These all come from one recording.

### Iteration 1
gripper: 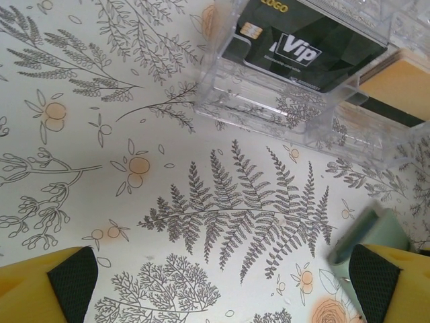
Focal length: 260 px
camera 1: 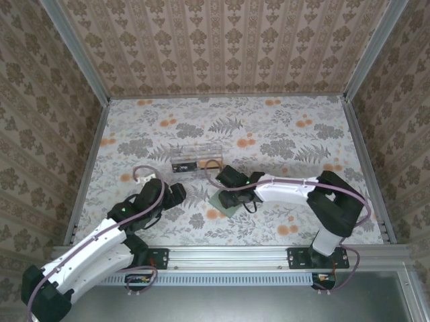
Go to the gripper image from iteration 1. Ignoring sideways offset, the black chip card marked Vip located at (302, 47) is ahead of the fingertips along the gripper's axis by 10.7 centimetres.

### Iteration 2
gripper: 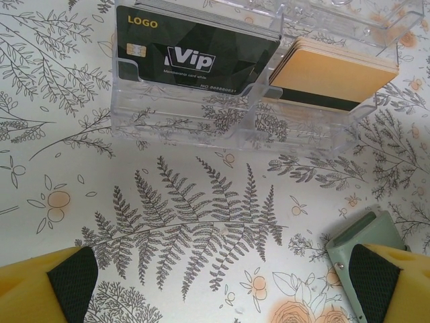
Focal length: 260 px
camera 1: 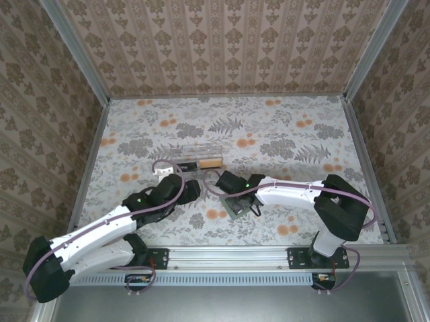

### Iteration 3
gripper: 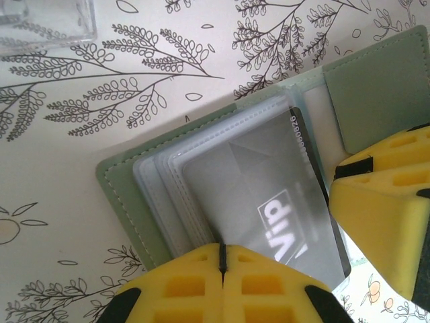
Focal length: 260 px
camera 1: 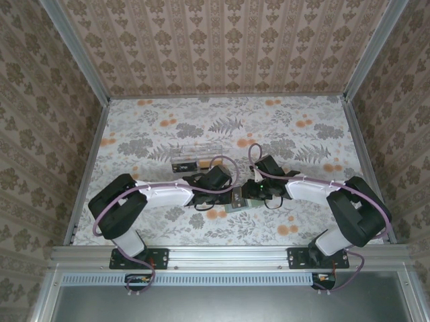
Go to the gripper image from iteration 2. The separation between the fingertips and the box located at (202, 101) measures 14.9 centimetres.
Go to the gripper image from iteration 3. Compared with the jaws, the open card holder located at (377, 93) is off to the right.
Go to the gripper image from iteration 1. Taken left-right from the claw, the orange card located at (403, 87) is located 13.2 centimetres right.
